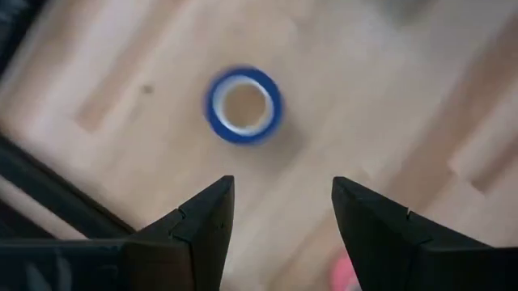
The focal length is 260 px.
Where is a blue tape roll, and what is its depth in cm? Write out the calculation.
Pixel: (241, 75)
Opposite edges: (205, 105), (282, 105)
Span in the image = 282 - 205 = 77 px
True span ~ 6.0 cm
Depth = focal length * true span / span in the image = 260 * 6.0 / 77 = 20.3 cm
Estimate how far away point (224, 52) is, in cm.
22.4
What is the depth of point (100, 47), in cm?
22.8
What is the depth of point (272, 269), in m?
0.25
